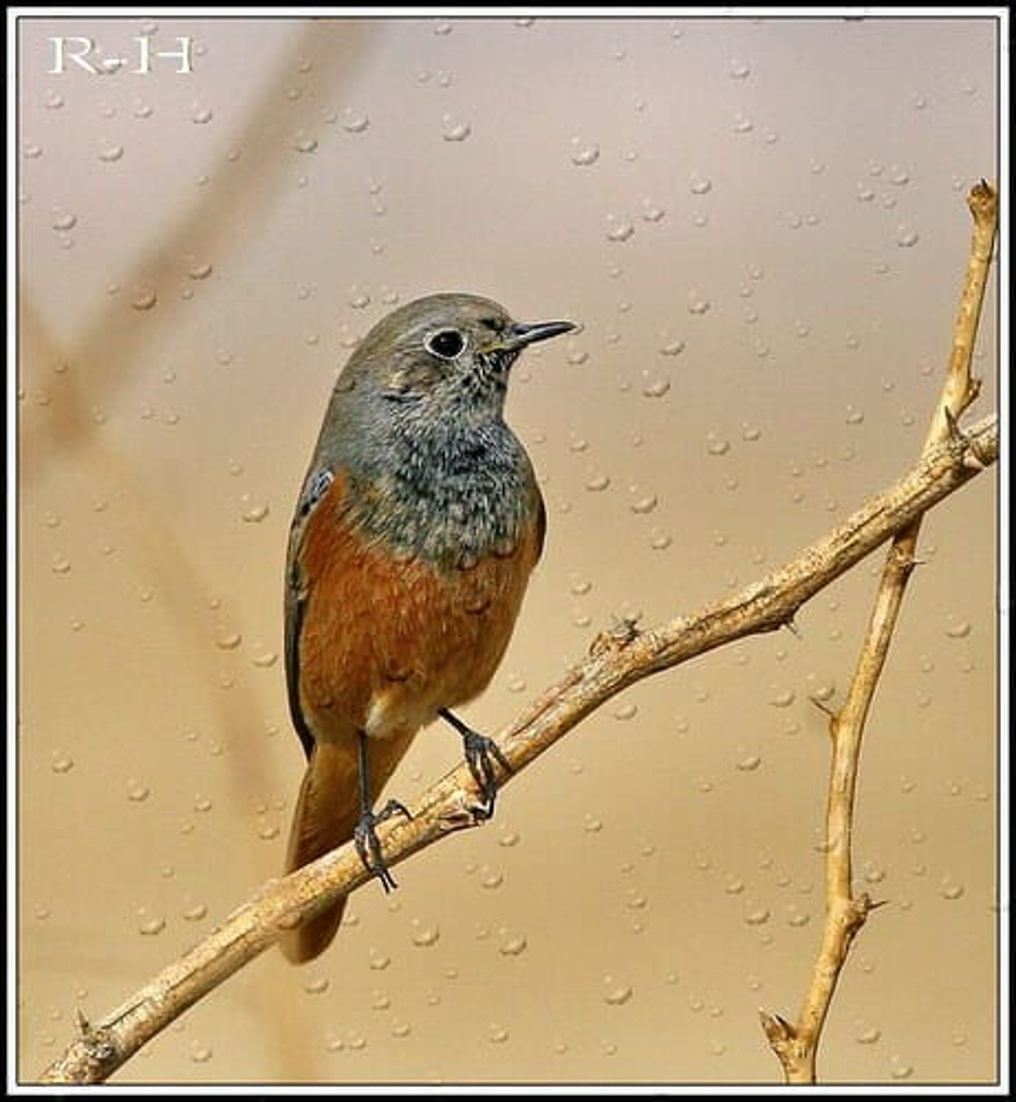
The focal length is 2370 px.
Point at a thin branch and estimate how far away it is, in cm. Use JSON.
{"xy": [519, 748], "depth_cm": 45.6}
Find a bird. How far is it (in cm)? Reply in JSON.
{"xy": [406, 571], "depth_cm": 47.5}
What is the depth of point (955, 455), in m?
0.45
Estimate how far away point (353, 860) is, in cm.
47.5
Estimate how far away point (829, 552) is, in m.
0.45
